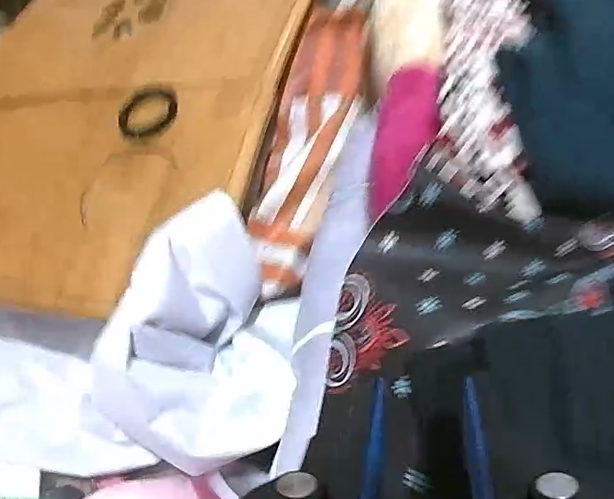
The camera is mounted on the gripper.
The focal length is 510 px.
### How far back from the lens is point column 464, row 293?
7.2 inches

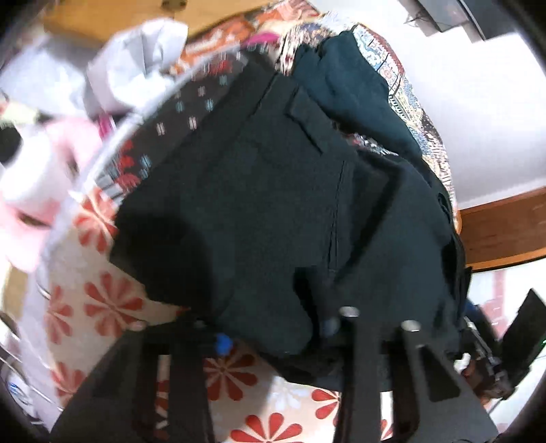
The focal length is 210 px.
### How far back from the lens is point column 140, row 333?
2.4 inches

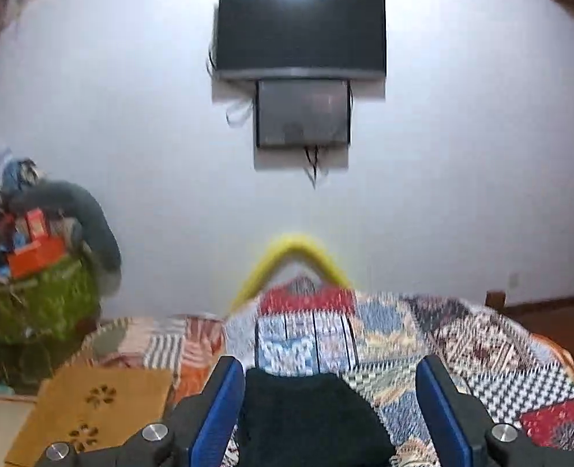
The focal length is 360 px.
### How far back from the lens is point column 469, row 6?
54.0 inches

